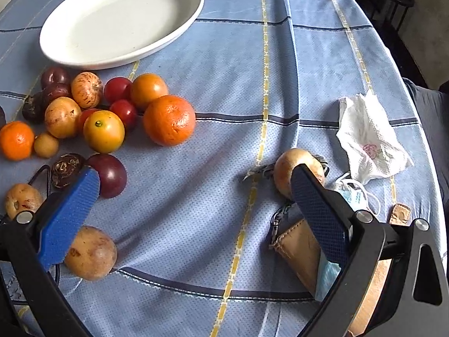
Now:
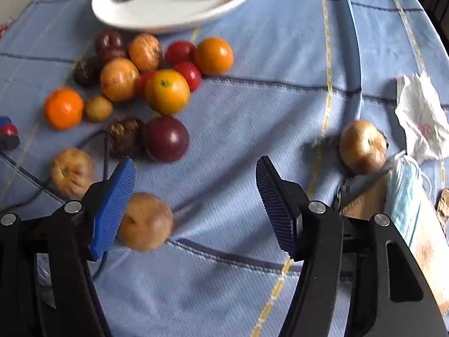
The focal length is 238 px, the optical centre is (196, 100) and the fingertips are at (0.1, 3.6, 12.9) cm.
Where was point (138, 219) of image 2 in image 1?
[82, 251]
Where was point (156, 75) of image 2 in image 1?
[92, 116]
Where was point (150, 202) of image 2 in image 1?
[92, 236]
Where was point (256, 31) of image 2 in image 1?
[194, 63]
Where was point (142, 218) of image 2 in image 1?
[85, 251]
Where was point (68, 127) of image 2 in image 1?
[19, 162]
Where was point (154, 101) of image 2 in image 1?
[90, 141]
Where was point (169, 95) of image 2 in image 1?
[103, 135]
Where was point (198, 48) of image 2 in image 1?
[134, 84]
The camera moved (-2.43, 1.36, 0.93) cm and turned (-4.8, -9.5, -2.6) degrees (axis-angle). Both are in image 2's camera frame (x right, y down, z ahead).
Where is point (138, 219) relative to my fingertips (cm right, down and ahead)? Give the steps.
In image 1: (82, 251)
Lens distortion: too large to triangulate
Depth by eye ≈ 14.3 cm
Right of the camera ≈ -3.9 cm
Down from the camera ≈ 8.0 cm
From the fingertips = (right, down, depth) - fingertips = (-3.9, 8.0, 14.3) - (0.1, 3.6, 12.9) = (-4.0, 4.4, 1.4) cm
Between the fingers? no
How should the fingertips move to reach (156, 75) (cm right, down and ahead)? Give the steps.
In image 1: (92, 116)
Lens distortion: too large to triangulate
Depth by eye ≈ 19.0 cm
Right of the camera = (x - centre x) × depth / focal length = (156 - 196) × 19.0 / 238 = -3.2 cm
Down from the camera = (y - centre y) × depth / focal length = (75 - 100) × 19.0 / 238 = -2.0 cm
From the fingertips = (right, down, depth) - fingertips = (-3.2, -2.0, 19.0) - (0.1, 3.6, 12.9) = (-3.3, -5.6, 6.1) cm
Between the fingers? no
